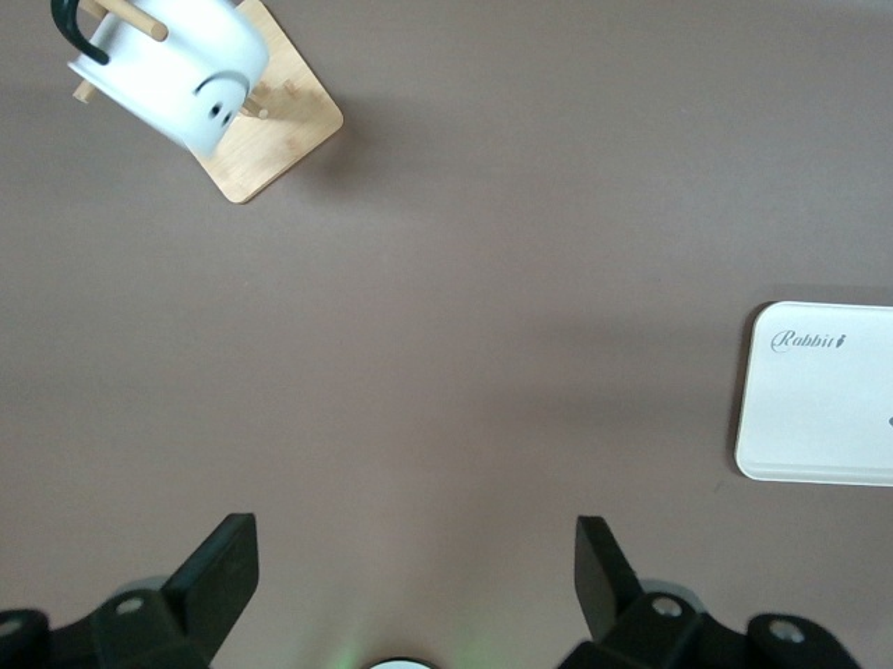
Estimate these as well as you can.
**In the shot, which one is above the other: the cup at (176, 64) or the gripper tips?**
The cup at (176, 64) appears above the gripper tips in the shot.

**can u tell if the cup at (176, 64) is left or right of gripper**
My answer: left.

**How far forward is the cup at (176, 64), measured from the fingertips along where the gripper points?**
6.9 in.

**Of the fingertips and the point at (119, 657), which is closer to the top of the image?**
The fingertips are closer to the top edge than the point at (119, 657).

